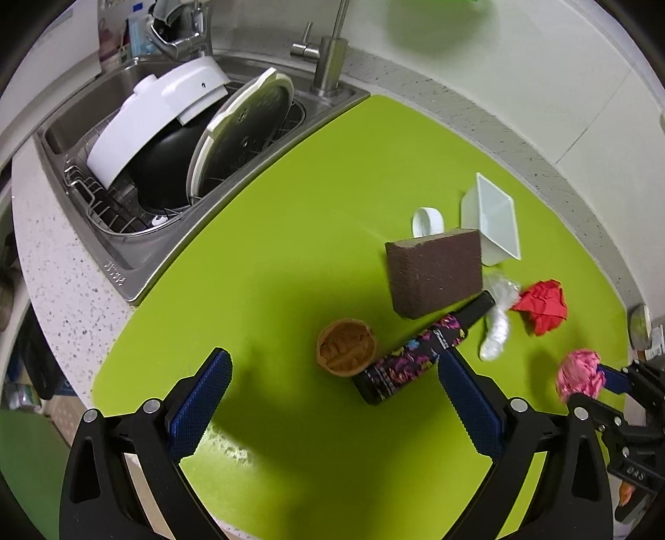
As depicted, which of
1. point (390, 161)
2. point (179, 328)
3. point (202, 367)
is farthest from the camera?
point (390, 161)

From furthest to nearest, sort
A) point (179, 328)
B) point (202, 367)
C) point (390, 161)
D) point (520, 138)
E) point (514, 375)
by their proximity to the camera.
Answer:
point (520, 138) > point (390, 161) > point (514, 375) > point (179, 328) > point (202, 367)

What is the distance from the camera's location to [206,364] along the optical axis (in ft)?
0.30

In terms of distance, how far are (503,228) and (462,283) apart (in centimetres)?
10.2

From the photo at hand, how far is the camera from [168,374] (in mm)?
128

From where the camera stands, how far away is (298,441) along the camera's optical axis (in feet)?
0.43

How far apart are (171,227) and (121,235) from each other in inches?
2.22

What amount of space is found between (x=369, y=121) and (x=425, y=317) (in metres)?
0.24

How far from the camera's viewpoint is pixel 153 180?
21.7cm

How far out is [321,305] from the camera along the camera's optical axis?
0.17 meters

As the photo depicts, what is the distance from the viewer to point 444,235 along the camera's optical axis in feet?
0.51

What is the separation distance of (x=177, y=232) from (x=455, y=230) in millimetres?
207

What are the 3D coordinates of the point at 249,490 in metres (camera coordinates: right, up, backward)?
(-0.052, -0.128, -0.110)

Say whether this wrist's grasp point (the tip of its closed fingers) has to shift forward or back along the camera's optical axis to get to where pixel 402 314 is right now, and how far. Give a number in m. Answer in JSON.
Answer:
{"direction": "forward", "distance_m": 0.037}

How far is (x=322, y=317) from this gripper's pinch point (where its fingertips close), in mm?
37

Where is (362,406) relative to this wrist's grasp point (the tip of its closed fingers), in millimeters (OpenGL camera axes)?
(17, -44, -15)

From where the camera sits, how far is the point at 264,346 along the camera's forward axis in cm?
15.0

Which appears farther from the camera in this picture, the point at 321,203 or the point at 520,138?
the point at 520,138

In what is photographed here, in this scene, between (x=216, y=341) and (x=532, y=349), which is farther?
(x=532, y=349)

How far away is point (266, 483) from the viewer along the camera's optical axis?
11.4 cm

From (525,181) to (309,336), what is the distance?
420 millimetres

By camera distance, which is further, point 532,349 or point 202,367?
point 532,349

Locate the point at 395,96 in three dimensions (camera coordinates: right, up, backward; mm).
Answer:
(99, 300, -328)

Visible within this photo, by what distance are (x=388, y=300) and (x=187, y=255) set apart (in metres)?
0.15

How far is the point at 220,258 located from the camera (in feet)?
0.54

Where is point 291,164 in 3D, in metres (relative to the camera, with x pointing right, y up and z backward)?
(-0.040, 0.106, -0.214)

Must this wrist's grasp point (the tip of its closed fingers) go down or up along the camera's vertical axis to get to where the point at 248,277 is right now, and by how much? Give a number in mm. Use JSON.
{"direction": "up", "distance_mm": 37}
